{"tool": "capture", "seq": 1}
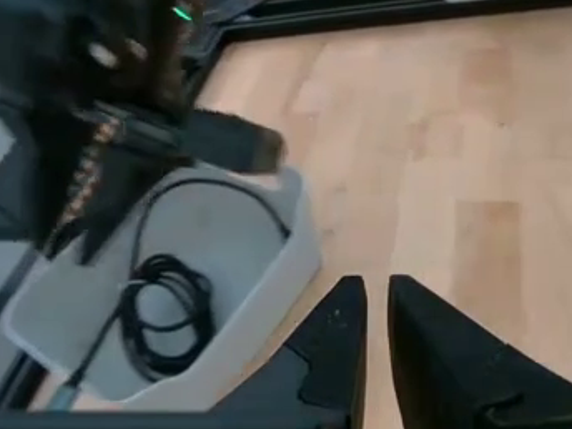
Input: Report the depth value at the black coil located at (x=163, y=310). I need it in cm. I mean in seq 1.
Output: About 43.2 cm.
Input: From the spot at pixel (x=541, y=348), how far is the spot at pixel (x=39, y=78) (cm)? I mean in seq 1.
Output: About 30.9 cm.
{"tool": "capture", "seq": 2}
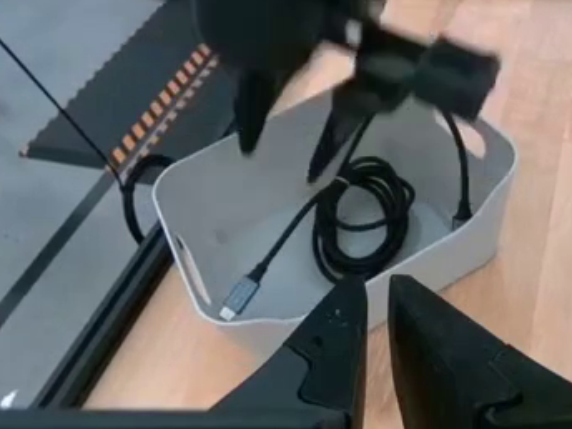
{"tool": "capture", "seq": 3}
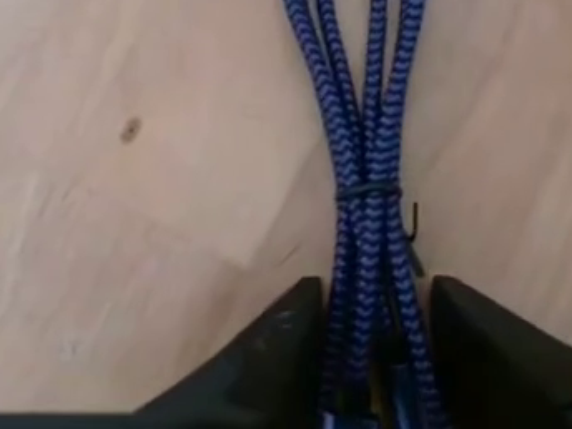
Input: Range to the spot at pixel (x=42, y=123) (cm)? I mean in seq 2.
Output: About 232.2 cm.
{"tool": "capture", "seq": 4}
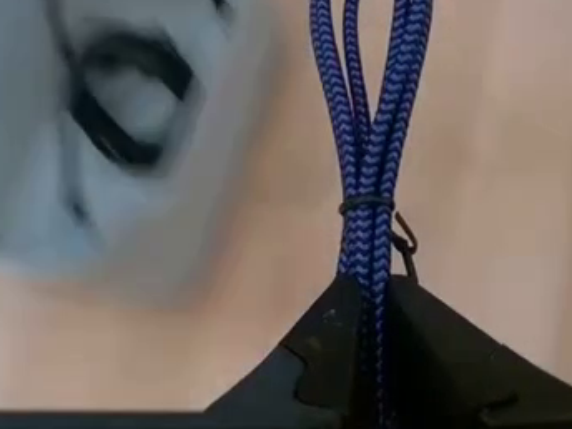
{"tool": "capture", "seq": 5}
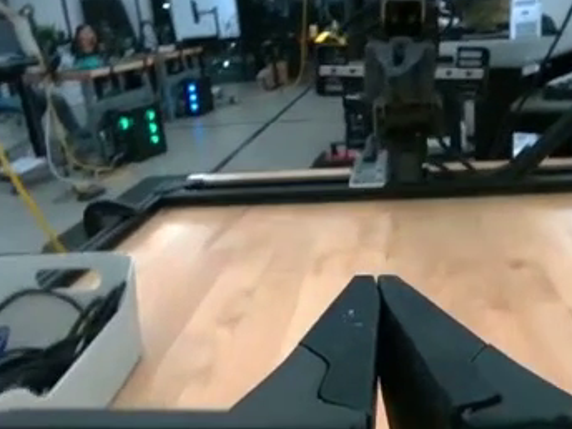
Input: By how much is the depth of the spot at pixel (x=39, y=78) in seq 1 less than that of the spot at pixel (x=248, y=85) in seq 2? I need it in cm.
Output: 8.0 cm.
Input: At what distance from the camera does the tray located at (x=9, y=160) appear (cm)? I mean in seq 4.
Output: About 29.6 cm.
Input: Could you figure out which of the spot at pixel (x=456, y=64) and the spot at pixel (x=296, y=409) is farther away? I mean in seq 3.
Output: The spot at pixel (x=456, y=64).
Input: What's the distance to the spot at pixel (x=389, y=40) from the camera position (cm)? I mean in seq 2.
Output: About 24.6 cm.
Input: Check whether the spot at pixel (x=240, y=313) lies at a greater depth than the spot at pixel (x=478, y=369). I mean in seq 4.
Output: Yes.
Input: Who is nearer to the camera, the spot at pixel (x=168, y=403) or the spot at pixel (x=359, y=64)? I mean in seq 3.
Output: The spot at pixel (x=168, y=403).
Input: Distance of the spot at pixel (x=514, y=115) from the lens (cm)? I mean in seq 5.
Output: About 97.6 cm.
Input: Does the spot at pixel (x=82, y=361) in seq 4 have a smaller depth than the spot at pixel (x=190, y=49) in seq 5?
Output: Yes.
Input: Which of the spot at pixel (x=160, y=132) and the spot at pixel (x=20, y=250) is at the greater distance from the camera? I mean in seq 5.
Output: The spot at pixel (x=160, y=132).
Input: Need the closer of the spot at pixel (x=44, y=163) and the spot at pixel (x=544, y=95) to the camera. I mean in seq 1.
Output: The spot at pixel (x=44, y=163).
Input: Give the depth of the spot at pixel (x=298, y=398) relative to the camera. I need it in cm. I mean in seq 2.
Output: About 6.1 cm.
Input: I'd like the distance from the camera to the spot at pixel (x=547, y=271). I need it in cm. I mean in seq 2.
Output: About 32.2 cm.
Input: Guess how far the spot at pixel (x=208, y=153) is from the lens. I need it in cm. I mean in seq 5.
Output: About 440.9 cm.
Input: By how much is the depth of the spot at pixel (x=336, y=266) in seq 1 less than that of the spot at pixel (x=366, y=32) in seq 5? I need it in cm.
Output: 17.0 cm.
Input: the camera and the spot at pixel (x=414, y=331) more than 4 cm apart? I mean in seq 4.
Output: Yes.
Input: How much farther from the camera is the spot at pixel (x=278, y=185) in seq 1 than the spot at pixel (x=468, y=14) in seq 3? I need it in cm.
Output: 29.1 cm.
